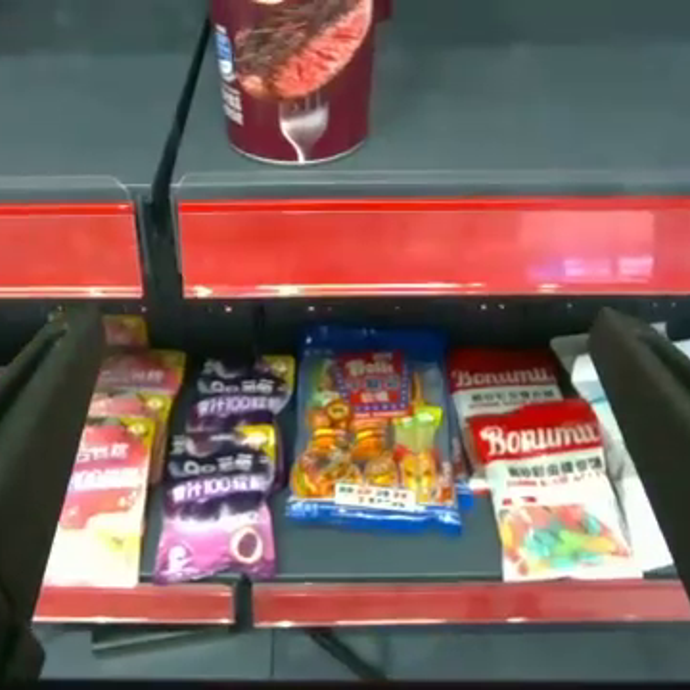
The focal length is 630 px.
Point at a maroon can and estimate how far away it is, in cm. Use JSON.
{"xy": [294, 45], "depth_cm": 23.1}
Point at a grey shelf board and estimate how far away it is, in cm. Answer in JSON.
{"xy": [570, 96], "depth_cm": 30.4}
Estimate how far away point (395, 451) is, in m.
0.61
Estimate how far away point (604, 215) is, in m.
0.25
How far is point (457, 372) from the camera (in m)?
0.70
